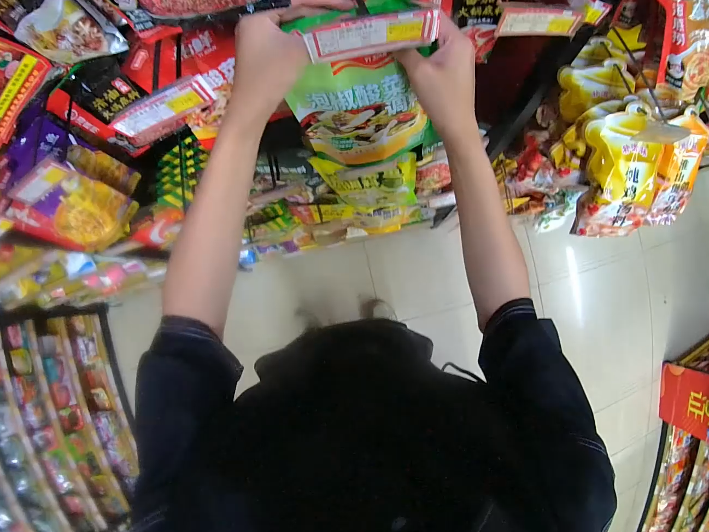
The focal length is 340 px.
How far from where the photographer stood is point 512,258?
1.171 feet

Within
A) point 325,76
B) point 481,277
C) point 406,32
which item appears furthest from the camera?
point 481,277

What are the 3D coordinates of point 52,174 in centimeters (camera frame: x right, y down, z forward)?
(-31.5, -10.1, 23.7)

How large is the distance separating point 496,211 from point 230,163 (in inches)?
10.60

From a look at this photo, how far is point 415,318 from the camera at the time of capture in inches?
62.59

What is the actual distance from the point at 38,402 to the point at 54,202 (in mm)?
1253

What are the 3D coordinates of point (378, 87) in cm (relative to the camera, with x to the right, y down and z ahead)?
(2.9, -18.8, 32.0)

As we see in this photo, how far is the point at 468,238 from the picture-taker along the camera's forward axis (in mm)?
368

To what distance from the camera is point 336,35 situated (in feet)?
0.698

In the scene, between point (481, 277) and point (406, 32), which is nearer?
point (406, 32)

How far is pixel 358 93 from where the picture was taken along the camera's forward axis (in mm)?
323

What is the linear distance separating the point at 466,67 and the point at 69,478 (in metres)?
1.873

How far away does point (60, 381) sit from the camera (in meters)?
1.063

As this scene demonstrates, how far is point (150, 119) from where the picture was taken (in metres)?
0.241

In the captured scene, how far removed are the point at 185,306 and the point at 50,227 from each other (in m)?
0.392

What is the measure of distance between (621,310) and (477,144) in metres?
1.607

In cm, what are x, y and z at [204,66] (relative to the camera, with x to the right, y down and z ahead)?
(-18.6, -25.8, 34.3)

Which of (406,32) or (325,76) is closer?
(406,32)

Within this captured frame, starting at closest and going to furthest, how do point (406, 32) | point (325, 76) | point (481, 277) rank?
point (406, 32)
point (325, 76)
point (481, 277)

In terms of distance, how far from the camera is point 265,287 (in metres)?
1.466

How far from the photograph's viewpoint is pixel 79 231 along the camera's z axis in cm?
45.2

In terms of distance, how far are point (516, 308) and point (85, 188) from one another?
65.9 centimetres
